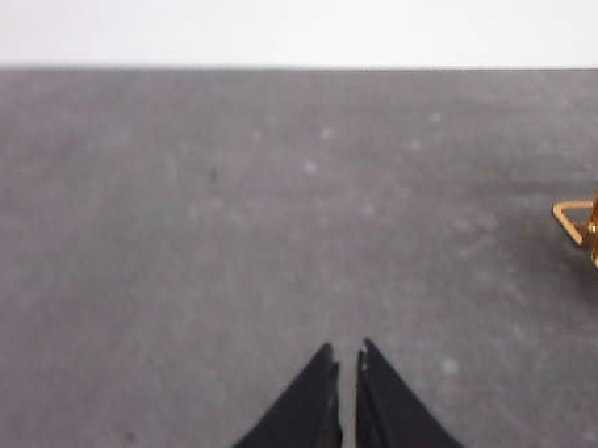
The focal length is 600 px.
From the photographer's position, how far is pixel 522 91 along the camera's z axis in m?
0.639

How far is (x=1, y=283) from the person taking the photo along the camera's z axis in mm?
362

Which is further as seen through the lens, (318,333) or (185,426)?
(318,333)

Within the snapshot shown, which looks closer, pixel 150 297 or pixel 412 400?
pixel 412 400

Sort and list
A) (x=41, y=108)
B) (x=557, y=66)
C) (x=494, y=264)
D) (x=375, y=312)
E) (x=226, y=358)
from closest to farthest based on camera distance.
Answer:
(x=226, y=358)
(x=375, y=312)
(x=494, y=264)
(x=41, y=108)
(x=557, y=66)

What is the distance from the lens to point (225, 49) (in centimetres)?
70.5

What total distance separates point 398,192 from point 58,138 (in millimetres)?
301

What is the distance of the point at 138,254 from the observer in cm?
38.5

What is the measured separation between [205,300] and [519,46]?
0.533m

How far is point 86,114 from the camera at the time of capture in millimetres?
585

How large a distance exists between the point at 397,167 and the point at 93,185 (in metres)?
0.235

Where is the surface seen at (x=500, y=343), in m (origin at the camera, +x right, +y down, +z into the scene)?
(0.106, 0.063, 0.309)

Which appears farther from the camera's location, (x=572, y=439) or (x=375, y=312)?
(x=375, y=312)

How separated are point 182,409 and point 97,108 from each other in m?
0.401

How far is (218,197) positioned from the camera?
17.53 inches

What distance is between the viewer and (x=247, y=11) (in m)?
0.681

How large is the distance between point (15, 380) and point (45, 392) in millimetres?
19

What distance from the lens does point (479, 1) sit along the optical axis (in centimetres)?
66.7

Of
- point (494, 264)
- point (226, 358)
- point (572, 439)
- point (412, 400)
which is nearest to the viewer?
point (412, 400)

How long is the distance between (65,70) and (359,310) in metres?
0.522

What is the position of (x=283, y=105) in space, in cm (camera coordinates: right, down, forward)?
(-1.6, -12.0, 60.5)

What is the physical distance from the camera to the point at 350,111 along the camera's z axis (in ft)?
1.947

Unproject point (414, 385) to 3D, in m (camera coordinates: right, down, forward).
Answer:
(0.056, 0.078, 0.286)
